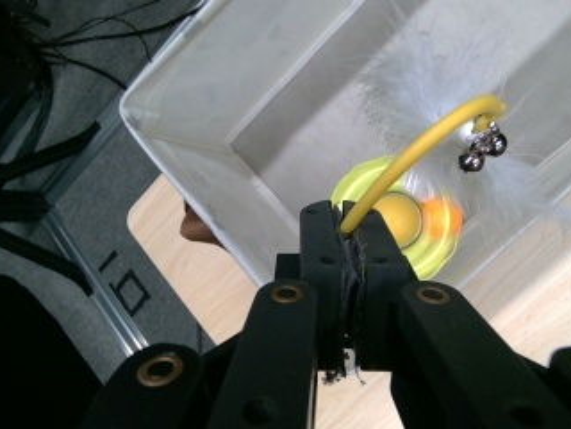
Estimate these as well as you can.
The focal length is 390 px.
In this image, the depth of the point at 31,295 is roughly 51.0 in.
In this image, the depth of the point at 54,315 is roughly 55.9 in.
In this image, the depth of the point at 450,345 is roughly 2.3 in.
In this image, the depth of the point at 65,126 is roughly 56.2 in.
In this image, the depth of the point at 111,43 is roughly 53.8 in.
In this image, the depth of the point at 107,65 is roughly 53.9 in.
